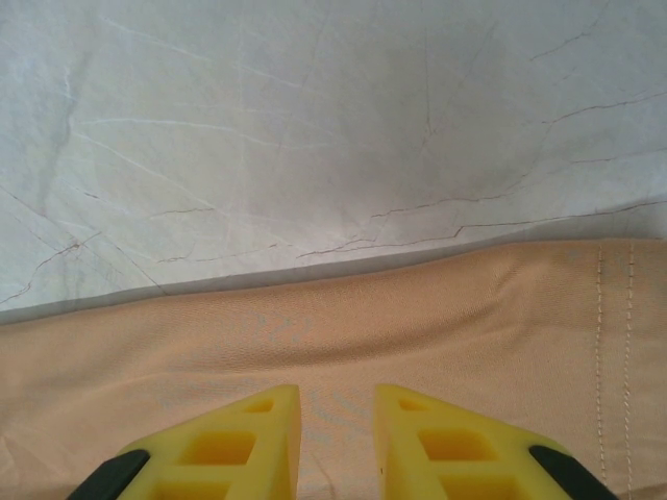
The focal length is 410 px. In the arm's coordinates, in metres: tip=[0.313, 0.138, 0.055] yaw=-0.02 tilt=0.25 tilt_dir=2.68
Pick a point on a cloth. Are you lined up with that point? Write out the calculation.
Cloth: at (536, 335)
Where the gripper would land: (365, 312)
Offset right in the image ≈ 0.052 m
Offset up in the image ≈ -0.002 m
Image right, in the arm's axes = (cos(yaw), sin(yaw)) = (cos(-0.02), sin(-0.02)) = (1.000, -0.020)
Image up, in the arm's axes = (-sin(yaw), cos(yaw)) = (0.020, 1.000)
Move = offset right * image right + offset up * image up = 0.052 * (1.000, -0.020) + (-0.002) * (0.020, 1.000) = (0.052, -0.003) m
New position = tip + move = (0.313, 0.138) + (0.052, -0.003) = (0.365, 0.135) m
Length of the move = sqrt(0.052^2 + (-0.003)^2) = 0.052 m
Lined up (within 0.02 m)? 0.052 >= 0.02, so no
